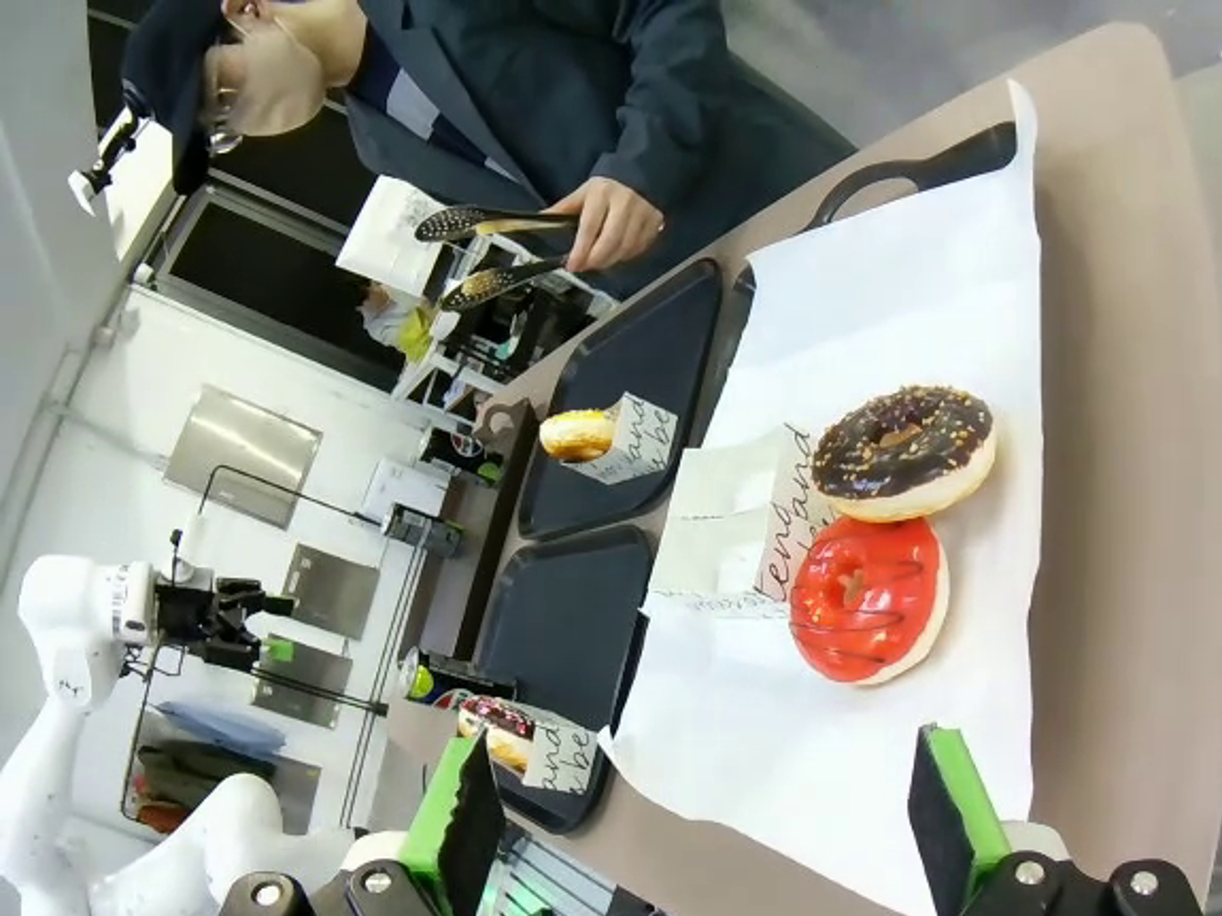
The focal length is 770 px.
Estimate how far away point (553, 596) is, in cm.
75.7
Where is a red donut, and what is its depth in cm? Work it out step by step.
Location: (872, 589)
Edges: (868, 523), (868, 685)
Size in the image = 685 − 523 = 162 px
Real size ≈ 8.0 cm
Depth = focal length × real size / size in the image = 770 × 8.0 / 162 = 38.0 cm
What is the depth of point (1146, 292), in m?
0.322
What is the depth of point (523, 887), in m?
0.899
